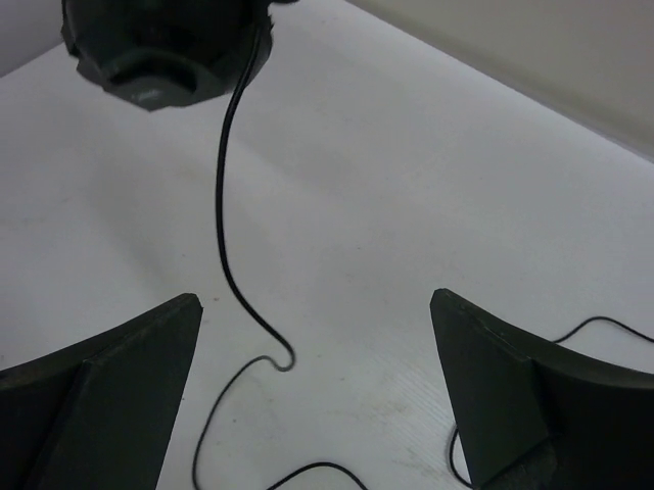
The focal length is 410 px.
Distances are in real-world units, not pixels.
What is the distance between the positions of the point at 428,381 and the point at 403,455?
72 mm

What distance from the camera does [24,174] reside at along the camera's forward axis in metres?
0.53

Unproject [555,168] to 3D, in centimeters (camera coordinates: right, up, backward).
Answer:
(28.4, 9.9, -50.3)

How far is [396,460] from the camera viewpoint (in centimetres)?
36.4

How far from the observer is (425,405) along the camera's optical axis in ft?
1.26

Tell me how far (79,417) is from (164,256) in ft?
1.36

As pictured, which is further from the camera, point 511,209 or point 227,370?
point 511,209

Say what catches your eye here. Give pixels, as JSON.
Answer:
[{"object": "thin cord", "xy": [220, 193]}]

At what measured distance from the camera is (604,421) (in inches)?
2.22

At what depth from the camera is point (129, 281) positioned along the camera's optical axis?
0.46 meters

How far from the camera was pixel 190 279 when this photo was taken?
0.45m

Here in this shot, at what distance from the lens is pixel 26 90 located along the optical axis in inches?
23.81

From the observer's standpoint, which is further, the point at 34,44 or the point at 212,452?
the point at 34,44

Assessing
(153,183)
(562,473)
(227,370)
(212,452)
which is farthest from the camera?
(153,183)

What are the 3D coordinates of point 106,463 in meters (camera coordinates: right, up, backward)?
(-0.049, -0.047, -0.087)

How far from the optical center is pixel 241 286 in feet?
1.47

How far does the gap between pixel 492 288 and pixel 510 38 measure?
355mm

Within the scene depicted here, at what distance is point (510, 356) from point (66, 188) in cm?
58.3
